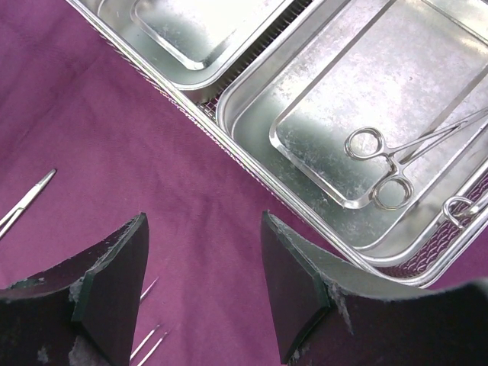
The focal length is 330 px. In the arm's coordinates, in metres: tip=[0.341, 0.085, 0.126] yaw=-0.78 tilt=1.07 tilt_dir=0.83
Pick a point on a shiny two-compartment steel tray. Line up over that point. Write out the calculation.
Shiny two-compartment steel tray: pixel (290, 78)
Going straight down, the gripper lands at: (217, 231)
Offset right in the image ≈ 0.061 m
Offset up in the image ≈ 0.124 m
Image right, in the arm's axes = (cos(yaw), sin(yaw)) = (cos(-0.78), sin(-0.78)) = (0.711, -0.703)
Image up, in the arm's axes = (-sin(yaw), cos(yaw)) = (0.703, 0.711)
Move = offset right × image right + offset up × image up = 0.061 × (0.711, -0.703) + 0.124 × (0.703, 0.711) = (0.131, 0.045) m
Target = tip + move = (0.341, 0.085) + (0.131, 0.045) = (0.472, 0.130) m
Distance to move = √(0.131² + 0.045²) = 0.139 m
Lined up before moving (within 0.02 m)? 0.139 ≥ 0.02, so no
